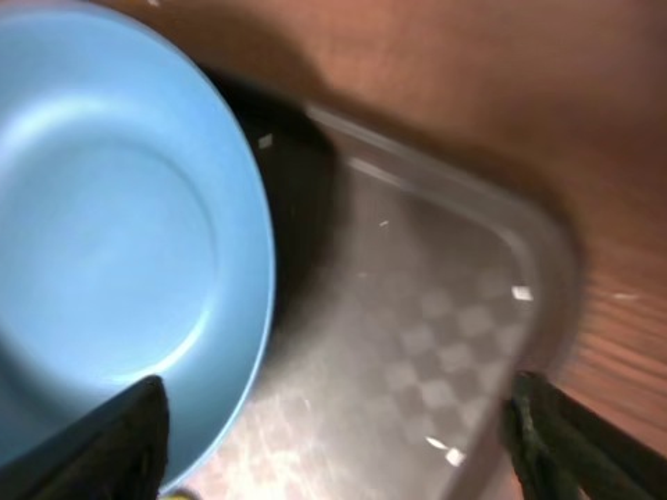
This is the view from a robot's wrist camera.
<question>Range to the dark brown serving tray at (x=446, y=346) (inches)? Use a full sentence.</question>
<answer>The camera sees the dark brown serving tray at (x=446, y=346) at a depth of 7.6 inches.</answer>
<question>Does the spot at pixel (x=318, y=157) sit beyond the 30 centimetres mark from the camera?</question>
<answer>No.</answer>
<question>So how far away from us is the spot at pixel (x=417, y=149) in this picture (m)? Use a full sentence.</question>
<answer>The range from the camera to the spot at pixel (x=417, y=149) is 0.195 metres.</answer>
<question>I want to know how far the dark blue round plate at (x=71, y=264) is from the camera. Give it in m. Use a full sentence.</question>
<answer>Looking through the camera, the dark blue round plate at (x=71, y=264) is about 0.224 metres away.</answer>
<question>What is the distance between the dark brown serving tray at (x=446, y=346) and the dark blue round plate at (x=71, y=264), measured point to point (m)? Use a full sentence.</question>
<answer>In the real scene, the dark brown serving tray at (x=446, y=346) and the dark blue round plate at (x=71, y=264) are separated by 0.186 metres, point to point.</answer>
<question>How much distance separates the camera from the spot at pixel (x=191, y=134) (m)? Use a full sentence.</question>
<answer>The estimated depth of the spot at pixel (x=191, y=134) from the camera is 0.193 metres.</answer>
